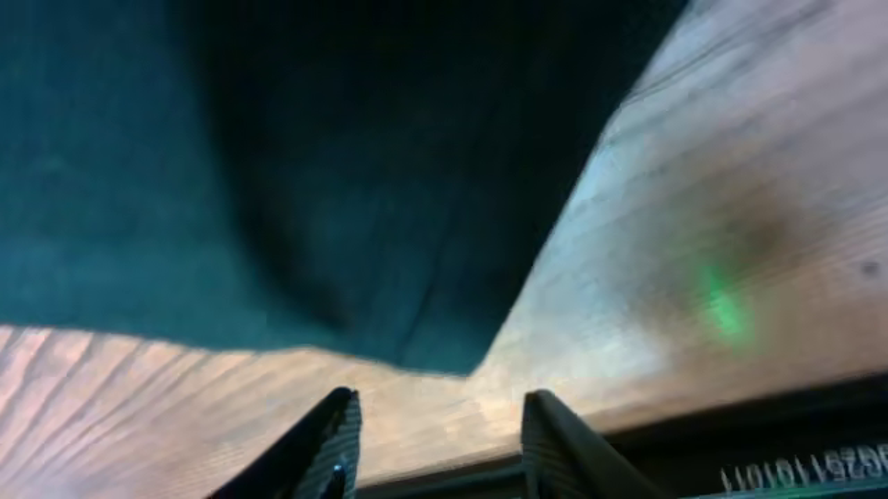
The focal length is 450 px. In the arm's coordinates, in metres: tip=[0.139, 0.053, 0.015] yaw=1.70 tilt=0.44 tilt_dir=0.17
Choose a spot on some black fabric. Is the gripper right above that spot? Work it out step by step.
Black fabric: pixel (292, 164)
Where the gripper would land: (437, 311)
Offset right in the image ≈ -0.026 m
Offset up in the image ≈ 0.043 m
Image right, in the arm's axes = (cos(yaw), sin(yaw)) = (cos(1.70), sin(1.70)) = (-0.129, 0.992)
Image up, in the arm's axes = (-sin(yaw), cos(yaw)) = (-0.992, -0.129)
Move = offset right × image right + offset up × image up = -0.026 × (-0.129, 0.992) + 0.043 × (-0.992, -0.129) = (-0.039, -0.031) m
New position = tip + move = (0.139, 0.053) + (-0.039, -0.031) = (0.100, 0.022) m
Length of the move = √((-0.039)² + (-0.031)²) = 0.050 m
Lined up (within 0.02 m)? 0.050 ≥ 0.02, so no
